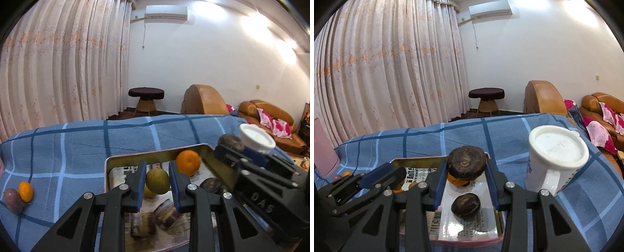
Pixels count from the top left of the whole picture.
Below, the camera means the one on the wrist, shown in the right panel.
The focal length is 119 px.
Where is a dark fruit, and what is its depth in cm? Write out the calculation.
Position in the image: (466, 165)
Edge pixels: (447, 163), (485, 163)
Size in pixels = 485 − 447 = 38 px
Actual size ≈ 3.5 cm
Distance from the camera = focal length × actual size ÷ size in pixels = 119 × 3.5 ÷ 38 = 11.0 cm
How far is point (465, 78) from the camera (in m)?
2.189
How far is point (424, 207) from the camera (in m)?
0.063
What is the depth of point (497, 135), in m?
0.263
